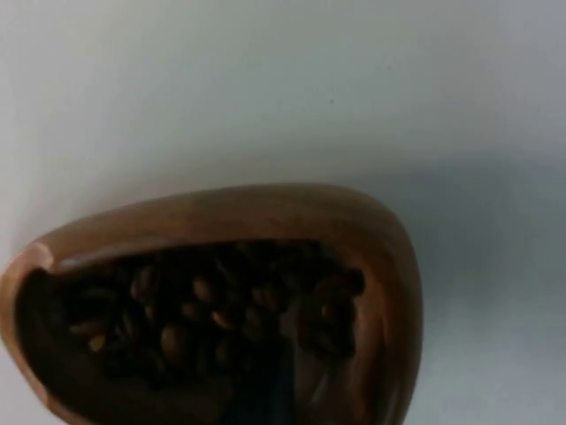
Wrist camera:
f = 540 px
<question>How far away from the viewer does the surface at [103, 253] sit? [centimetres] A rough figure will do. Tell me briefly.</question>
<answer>The camera is separated from the surface at [103, 253] by 12 centimetres.</answer>
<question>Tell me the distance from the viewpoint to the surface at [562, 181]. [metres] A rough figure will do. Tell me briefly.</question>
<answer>Looking through the camera, the surface at [562, 181] is about 0.12 metres away.</answer>
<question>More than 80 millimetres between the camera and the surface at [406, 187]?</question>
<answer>Yep.</answer>
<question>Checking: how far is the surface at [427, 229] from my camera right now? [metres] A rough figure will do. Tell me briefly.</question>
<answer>The z-distance from the camera to the surface at [427, 229] is 0.13 metres.</answer>
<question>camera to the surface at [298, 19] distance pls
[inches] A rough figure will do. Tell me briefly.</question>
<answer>The depth of the surface at [298, 19] is 5 inches.</answer>
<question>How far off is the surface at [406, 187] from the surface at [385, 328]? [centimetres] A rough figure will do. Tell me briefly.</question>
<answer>Straight-line distance, the surface at [385, 328] to the surface at [406, 187]: 3 centimetres.</answer>
